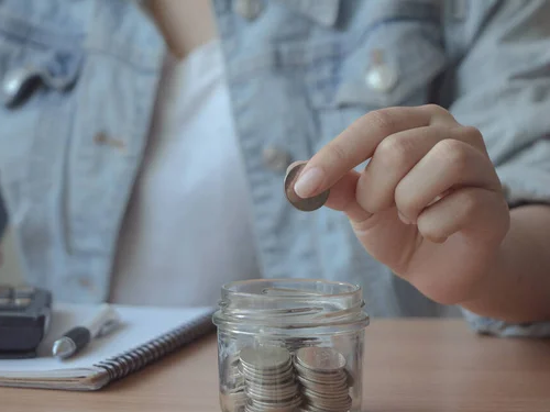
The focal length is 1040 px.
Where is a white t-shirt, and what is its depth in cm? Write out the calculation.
Pixel: (187, 195)
Endpoints: (174, 304), (207, 43)
Span in the image = sqrt((207 - 174)^2 + (304 - 43)^2) = 263 px
True span: about 25.2 cm
Depth = focal length * true span / span in the image = 1040 * 25.2 / 263 = 99.7 cm
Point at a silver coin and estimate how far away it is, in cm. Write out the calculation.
Pixel: (265, 358)
Endpoints: (239, 357), (290, 358)
Span in the image = sqrt((290 - 239)^2 + (358 - 357)^2) = 51 px
True span: about 2.4 cm
Depth = focal length * true span / span in the image = 1040 * 2.4 / 51 = 48.9 cm
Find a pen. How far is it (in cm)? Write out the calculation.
Pixel: (86, 333)
Endpoints: (53, 355), (116, 313)
Span in the image = sqrt((116 - 53)^2 + (355 - 313)^2) = 76 px
True span: about 4.4 cm
Depth = focal length * true span / span in the image = 1040 * 4.4 / 76 = 60.2 cm
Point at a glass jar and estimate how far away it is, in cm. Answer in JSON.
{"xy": [290, 355], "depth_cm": 48.5}
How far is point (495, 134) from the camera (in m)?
0.792
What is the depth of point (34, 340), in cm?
59.4
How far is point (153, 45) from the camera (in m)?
1.002
